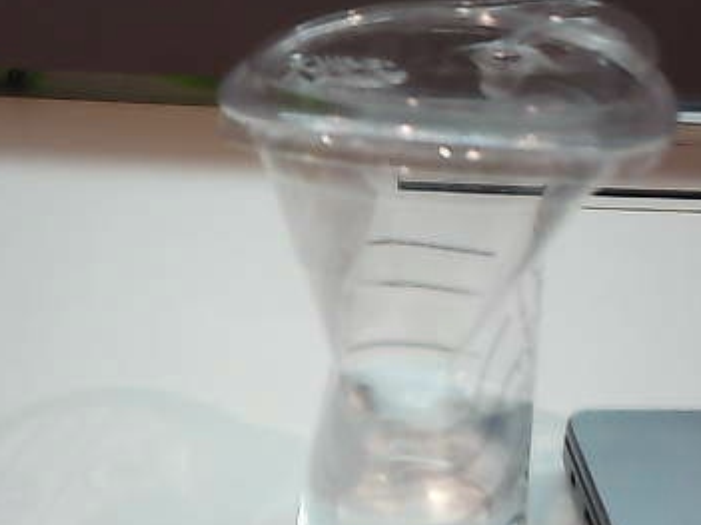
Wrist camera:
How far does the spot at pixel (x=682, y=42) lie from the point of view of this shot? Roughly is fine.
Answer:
approx. 0.60 m
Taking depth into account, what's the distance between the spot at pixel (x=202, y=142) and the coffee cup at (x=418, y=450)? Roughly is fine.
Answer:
approx. 0.39 m
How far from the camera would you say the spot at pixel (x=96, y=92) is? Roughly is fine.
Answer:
approx. 0.63 m
